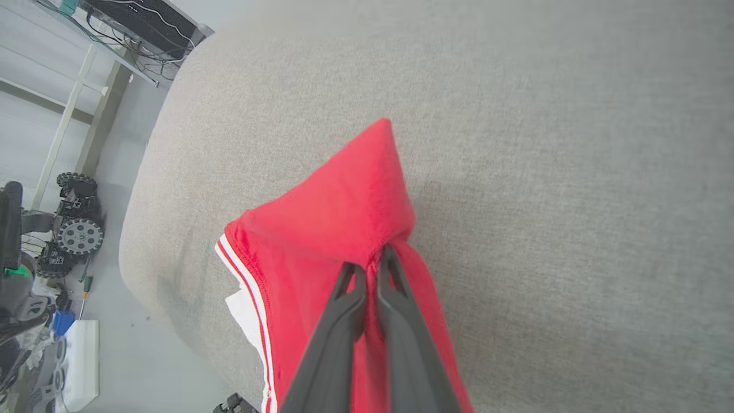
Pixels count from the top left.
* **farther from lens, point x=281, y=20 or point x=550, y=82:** point x=281, y=20
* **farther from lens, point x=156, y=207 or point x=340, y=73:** point x=156, y=207
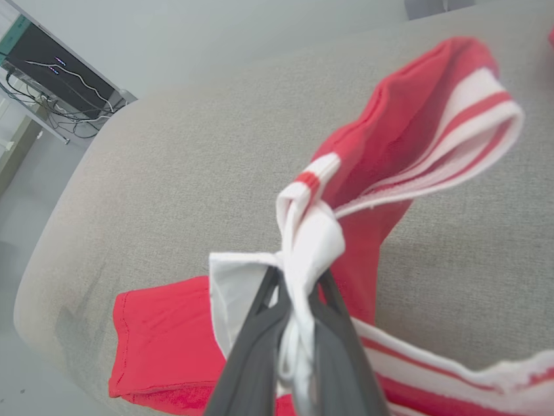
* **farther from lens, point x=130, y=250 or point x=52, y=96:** point x=52, y=96
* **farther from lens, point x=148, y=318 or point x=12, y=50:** point x=12, y=50
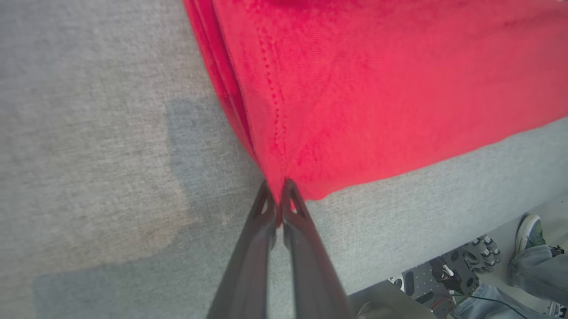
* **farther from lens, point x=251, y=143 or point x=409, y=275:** point x=409, y=275
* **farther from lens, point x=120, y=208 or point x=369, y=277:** point x=369, y=277
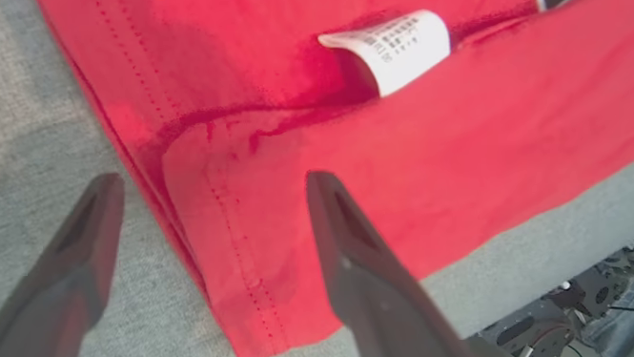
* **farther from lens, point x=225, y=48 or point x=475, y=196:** point x=475, y=196
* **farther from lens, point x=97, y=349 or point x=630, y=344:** point x=630, y=344
